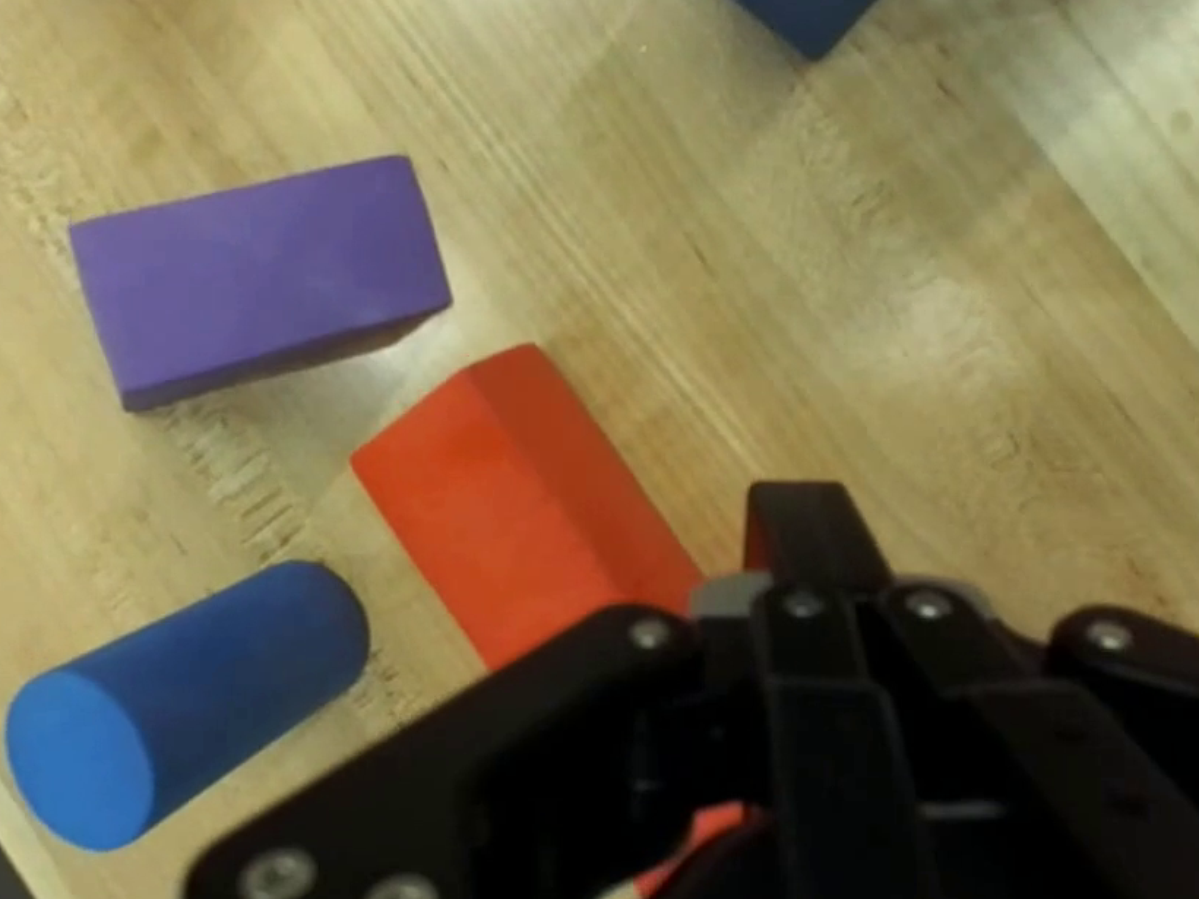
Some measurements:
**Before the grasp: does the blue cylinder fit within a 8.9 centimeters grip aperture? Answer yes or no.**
Yes

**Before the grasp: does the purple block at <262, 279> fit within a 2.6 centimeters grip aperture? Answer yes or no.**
No

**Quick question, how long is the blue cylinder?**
The longest visible dimension of the blue cylinder is 8.5 centimeters.

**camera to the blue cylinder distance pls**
The blue cylinder sits 21.0 centimeters from the camera.

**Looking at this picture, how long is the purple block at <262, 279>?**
Along its longest axis, the purple block at <262, 279> measures 7.4 centimeters.

